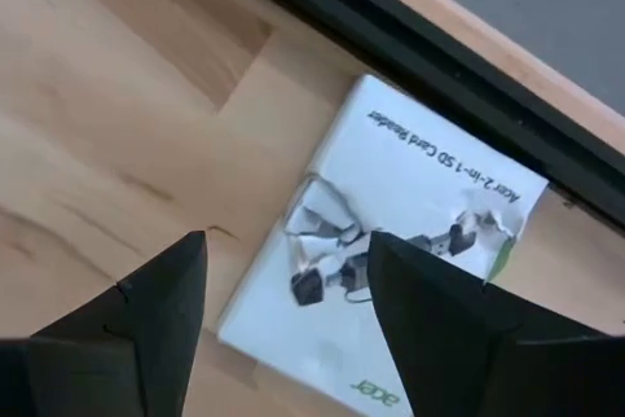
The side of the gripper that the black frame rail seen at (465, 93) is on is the right.
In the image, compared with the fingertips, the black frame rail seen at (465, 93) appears higher.
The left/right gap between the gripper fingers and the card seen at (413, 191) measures 5.2cm to the right.
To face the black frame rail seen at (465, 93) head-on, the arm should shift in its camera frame up.
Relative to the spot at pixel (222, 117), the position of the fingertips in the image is lower.
